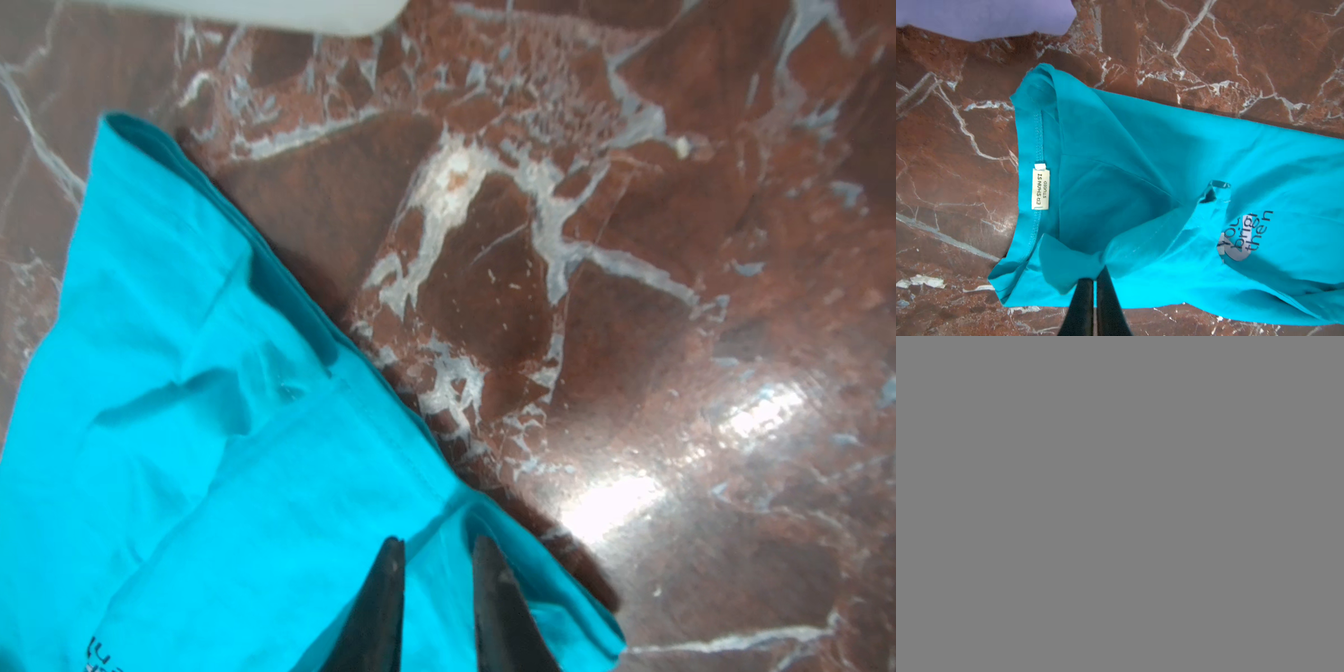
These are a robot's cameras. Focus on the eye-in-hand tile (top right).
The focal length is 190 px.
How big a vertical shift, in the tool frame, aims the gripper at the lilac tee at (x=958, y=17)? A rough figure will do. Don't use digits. Eleven centimetres up.
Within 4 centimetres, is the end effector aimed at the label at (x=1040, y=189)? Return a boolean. False
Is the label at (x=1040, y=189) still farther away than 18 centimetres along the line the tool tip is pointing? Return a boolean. False
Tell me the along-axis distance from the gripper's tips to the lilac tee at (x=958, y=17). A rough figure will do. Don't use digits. Seven centimetres.
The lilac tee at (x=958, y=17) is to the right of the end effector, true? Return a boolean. False
